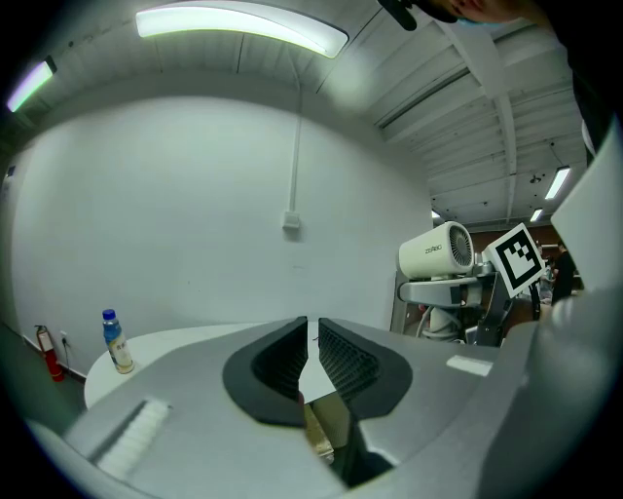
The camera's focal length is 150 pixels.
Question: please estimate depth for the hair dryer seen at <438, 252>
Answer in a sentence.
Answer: The camera sees the hair dryer seen at <438, 252> at a depth of 0.156m.

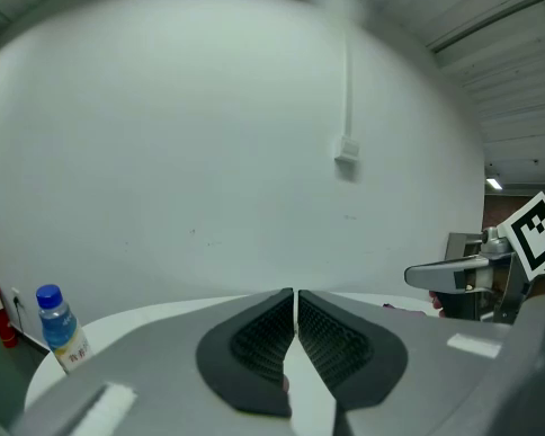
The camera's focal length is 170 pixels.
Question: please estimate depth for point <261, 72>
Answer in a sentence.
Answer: The camera sees point <261, 72> at a depth of 0.541m.

